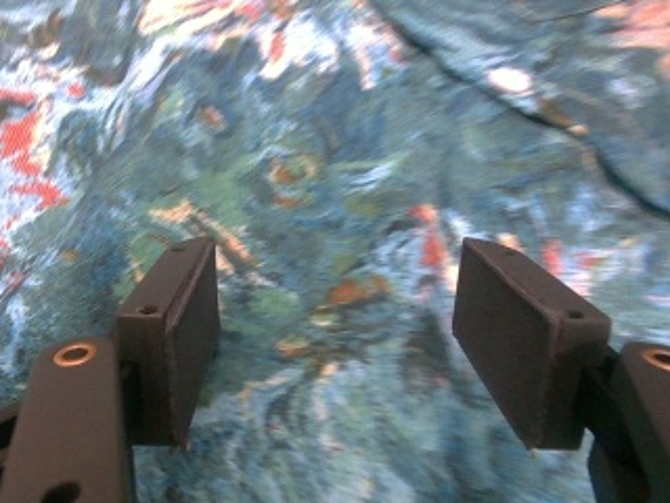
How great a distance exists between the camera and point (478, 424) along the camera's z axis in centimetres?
10.6

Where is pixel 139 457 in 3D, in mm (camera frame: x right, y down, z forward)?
(-41, 43, 91)

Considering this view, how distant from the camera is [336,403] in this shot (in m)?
0.104

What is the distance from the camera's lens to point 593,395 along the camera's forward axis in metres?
0.068

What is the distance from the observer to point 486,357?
0.085 meters

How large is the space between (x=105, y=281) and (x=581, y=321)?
0.098m

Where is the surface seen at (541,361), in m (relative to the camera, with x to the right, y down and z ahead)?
(0.031, 0.017, 0.072)

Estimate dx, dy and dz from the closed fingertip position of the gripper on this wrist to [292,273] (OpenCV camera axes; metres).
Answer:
(-0.012, -0.001, 0.006)

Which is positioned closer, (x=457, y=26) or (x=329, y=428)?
(x=329, y=428)

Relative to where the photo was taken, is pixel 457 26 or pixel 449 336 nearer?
pixel 449 336

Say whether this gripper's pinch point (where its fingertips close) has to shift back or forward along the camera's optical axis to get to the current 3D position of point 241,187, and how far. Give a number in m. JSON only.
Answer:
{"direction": "forward", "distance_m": 0.018}

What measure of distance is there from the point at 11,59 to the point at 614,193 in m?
0.200

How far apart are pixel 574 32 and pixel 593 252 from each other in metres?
0.106

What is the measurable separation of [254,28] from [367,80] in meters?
0.046

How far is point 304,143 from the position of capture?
0.464 ft

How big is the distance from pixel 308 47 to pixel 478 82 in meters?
0.060

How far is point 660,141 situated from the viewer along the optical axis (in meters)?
0.161

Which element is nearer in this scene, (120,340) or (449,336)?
(120,340)

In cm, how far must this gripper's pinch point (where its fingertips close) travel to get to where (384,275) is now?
1.5

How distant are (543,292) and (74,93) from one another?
146mm

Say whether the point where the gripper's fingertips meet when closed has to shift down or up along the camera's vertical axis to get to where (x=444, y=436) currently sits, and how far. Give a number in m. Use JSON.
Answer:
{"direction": "down", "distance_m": 0.035}

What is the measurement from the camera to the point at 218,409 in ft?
0.327

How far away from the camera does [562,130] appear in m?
0.156

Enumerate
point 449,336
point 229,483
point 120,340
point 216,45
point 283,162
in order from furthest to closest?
point 216,45 → point 283,162 → point 449,336 → point 229,483 → point 120,340

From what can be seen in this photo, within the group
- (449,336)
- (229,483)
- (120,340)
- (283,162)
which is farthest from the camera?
(283,162)

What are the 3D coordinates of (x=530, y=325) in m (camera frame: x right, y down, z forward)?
(0.030, 0.012, 0.074)

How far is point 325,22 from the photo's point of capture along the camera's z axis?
0.167 metres
